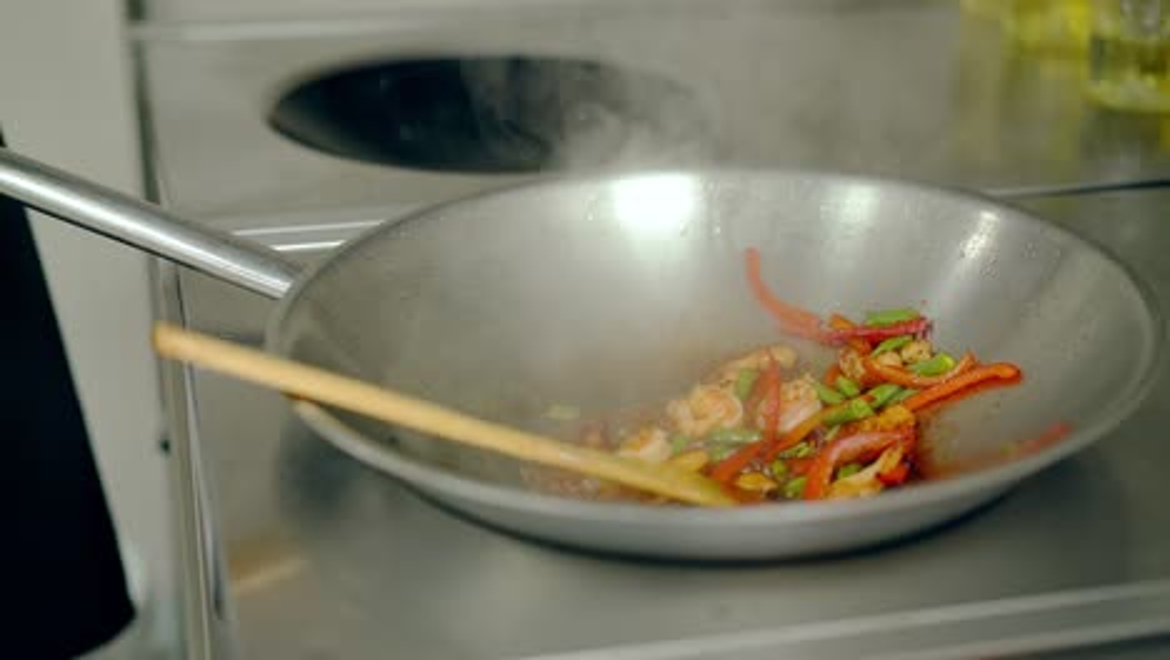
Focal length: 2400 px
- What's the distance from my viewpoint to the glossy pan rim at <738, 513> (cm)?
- 89.9 cm
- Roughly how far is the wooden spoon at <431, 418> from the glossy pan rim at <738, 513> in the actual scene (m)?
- 0.131 m
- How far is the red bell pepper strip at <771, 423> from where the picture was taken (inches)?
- 41.5 in
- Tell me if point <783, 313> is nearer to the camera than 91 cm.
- no
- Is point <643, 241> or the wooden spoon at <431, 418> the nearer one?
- the wooden spoon at <431, 418>
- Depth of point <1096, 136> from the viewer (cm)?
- 145.0 cm
